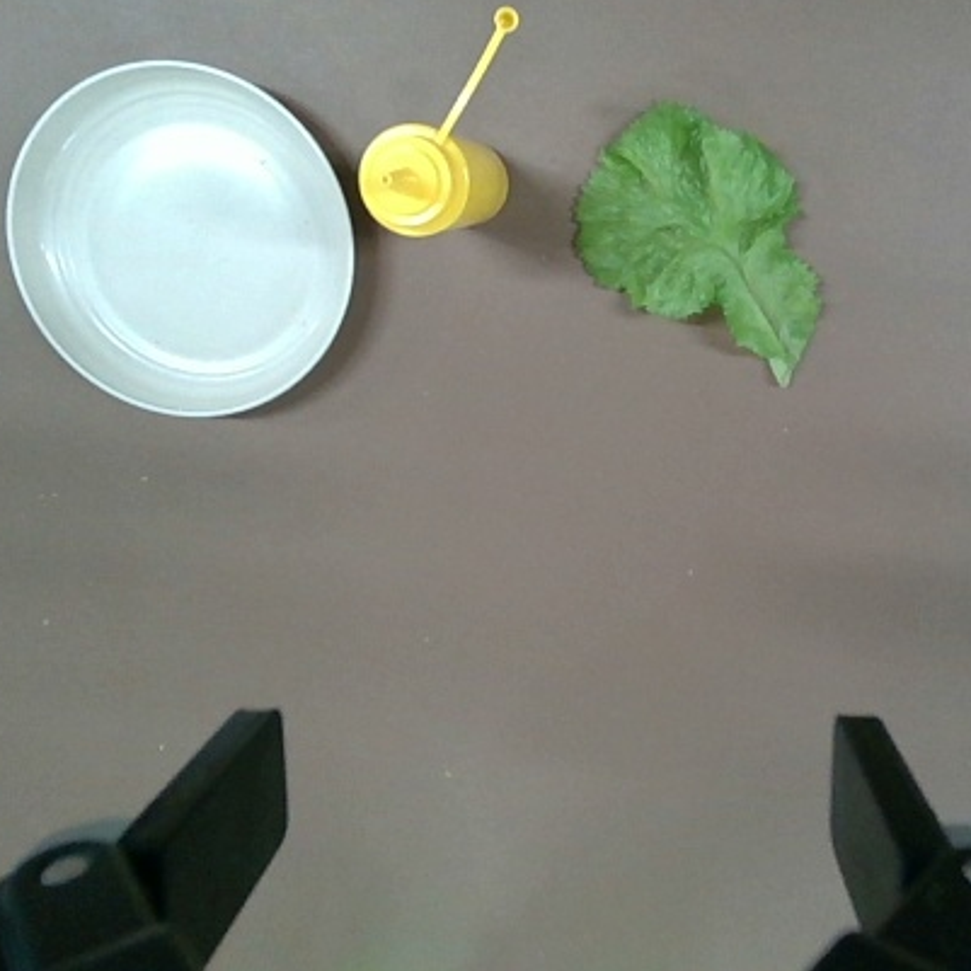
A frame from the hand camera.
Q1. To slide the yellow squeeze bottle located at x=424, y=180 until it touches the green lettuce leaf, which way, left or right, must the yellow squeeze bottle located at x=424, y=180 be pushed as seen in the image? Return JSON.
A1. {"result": "right"}

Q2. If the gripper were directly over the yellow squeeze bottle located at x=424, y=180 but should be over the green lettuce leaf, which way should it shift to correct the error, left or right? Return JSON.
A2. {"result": "right"}

